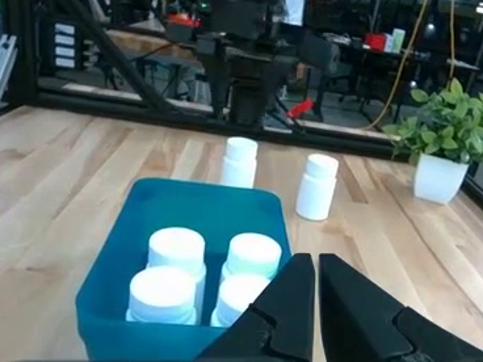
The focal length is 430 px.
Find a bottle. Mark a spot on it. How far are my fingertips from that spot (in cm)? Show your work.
Where the fingertips would meet: at (325, 277), depth: about 10.9 cm
Bottle: at (316, 190), depth: about 48.5 cm
Forward = object depth - fingertip depth = 48.5 - 10.9 = 37.6 cm
Right of the fingertips: about 2.7 cm
Down from the fingertips: about -3.5 cm
Distance = sqrt(forward^2 + right^2 + down^2) = sqrt(37.6^2 + 2.7^2 + (-3.5)^2) = 37.9 cm
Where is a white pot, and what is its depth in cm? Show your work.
Position in the image: (439, 177)
Opposite edges: (415, 174), (459, 185)
Apparent size = sqrt((459 - 415)^2 + (185 - 174)^2) = 45 px
True size: about 6.2 cm
Distance from the camera = focal length * true size / apparent size = 430 * 6.2 / 45 = 59.2 cm
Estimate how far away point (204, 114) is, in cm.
73.2
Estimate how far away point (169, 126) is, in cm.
71.1
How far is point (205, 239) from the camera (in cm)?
38.9
